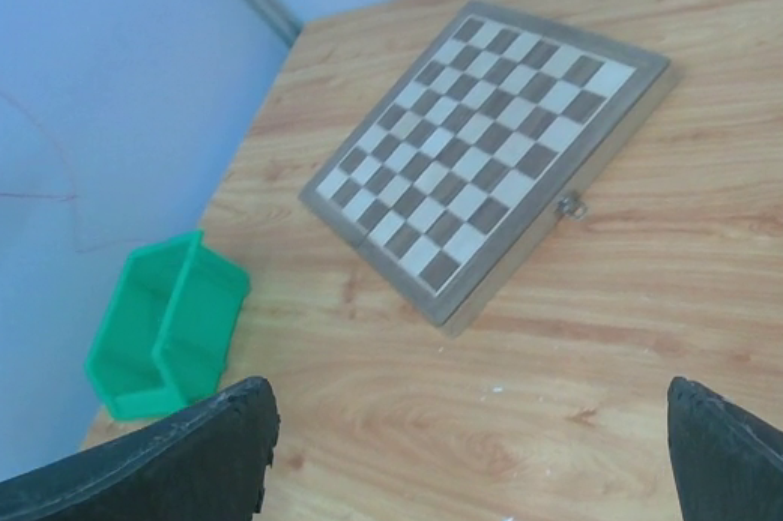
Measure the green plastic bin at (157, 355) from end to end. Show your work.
Actual size ≈ 18.7 cm
Endpoints: (135, 417), (202, 244)
Size in pixels = sqrt((202 - 135)^2 + (417 - 244)^2) = 186 px
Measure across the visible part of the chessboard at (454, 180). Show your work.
Actual size ≈ 28.5 cm
Endpoints: (377, 268), (587, 32)
Size in pixels = sqrt((587 - 377)^2 + (268 - 32)^2) = 316 px
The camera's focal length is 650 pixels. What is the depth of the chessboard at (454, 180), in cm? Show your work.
Distance = focal length * actual size / size in pixels = 650 * 28.5 / 316 = 58.6 cm
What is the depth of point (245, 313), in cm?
68.7
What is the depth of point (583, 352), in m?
0.467
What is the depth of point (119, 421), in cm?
71.4
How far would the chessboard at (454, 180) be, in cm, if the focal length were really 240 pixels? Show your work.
Distance = focal length * actual size / size in pixels = 240 * 28.5 / 316 = 21.6 cm
